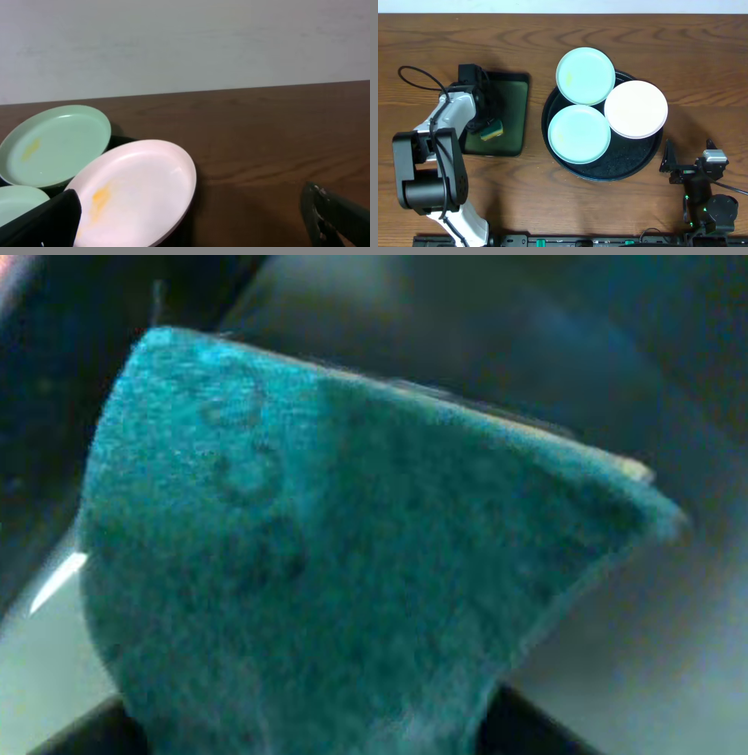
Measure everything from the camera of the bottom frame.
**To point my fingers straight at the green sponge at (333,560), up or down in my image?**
Up.

